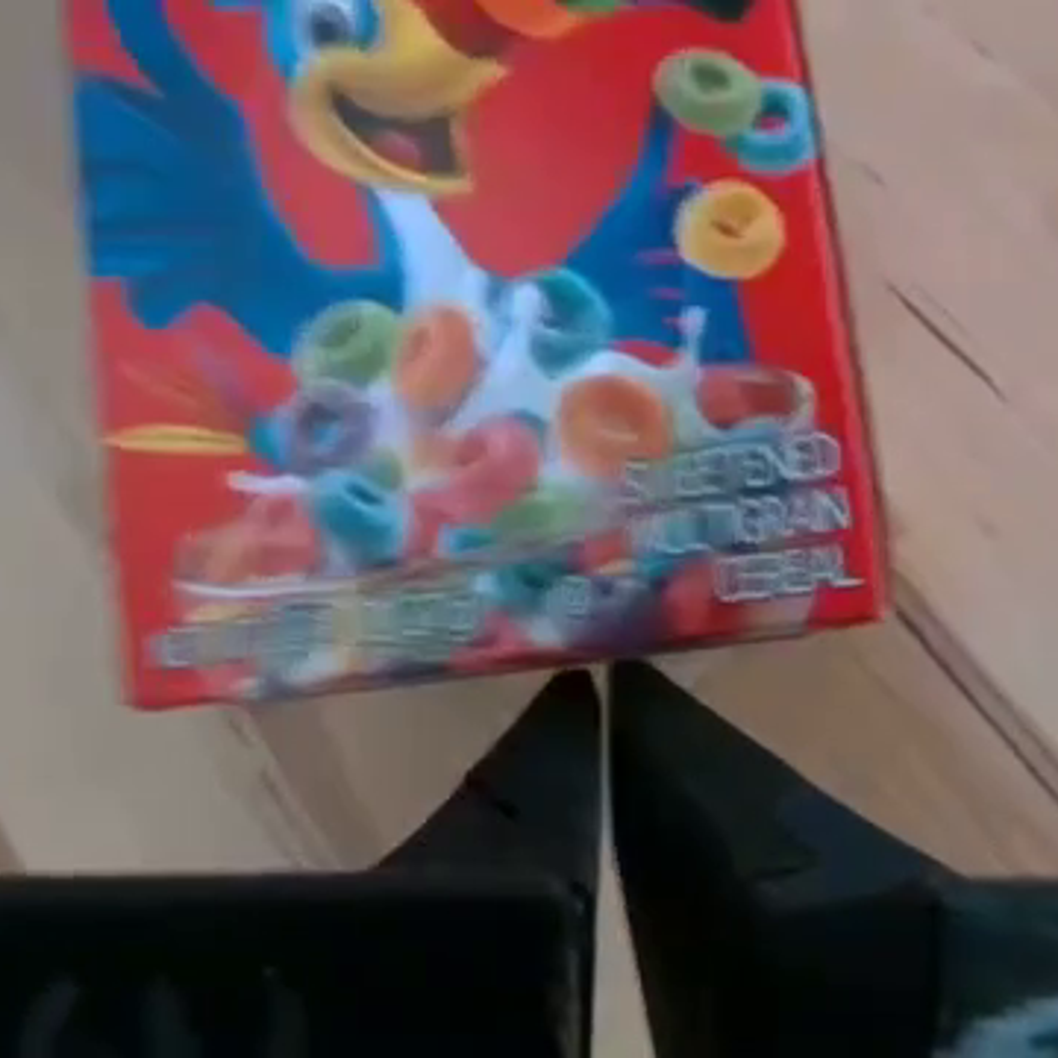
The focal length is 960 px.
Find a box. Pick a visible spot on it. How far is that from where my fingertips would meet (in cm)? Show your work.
Where the fingertips would meet: at (605, 693), depth: about 10.9 cm
Box: at (480, 401), depth: about 8.5 cm
Ahead = object depth - fingertip depth = 8.5 - 10.9 = -2.4 cm
Right of the fingertips: about -1.3 cm
Down from the fingertips: about -3.0 cm
Total distance = sqrt(ahead^2 + right^2 + down^2) = sqrt((-2.4)^2 + (-1.3)^2 + (-3.0)^2) = 4.1 cm
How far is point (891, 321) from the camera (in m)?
0.121
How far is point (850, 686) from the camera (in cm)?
12.0
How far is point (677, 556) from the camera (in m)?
0.082
